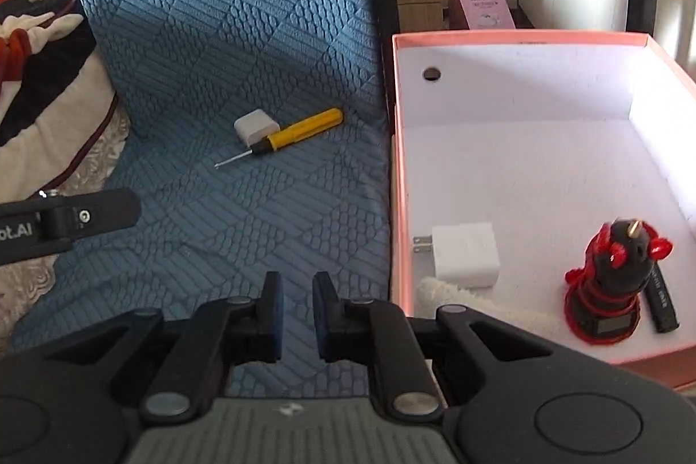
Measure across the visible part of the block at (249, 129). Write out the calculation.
True span ≈ 4.4 cm
Endpoints: (238, 136), (271, 117)
Apparent span = √((271 - 238)² + (136 - 117)²) = 38 px
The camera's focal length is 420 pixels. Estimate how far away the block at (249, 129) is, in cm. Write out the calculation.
Depth = focal length · true span / apparent span = 420 · 4.4 / 38 = 48.6 cm
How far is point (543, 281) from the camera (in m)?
0.29
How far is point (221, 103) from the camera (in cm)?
53.2
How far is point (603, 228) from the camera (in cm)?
23.3
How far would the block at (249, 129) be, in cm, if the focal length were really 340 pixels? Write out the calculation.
Depth = focal length · true span / apparent span = 340 · 4.4 / 38 = 39.4 cm
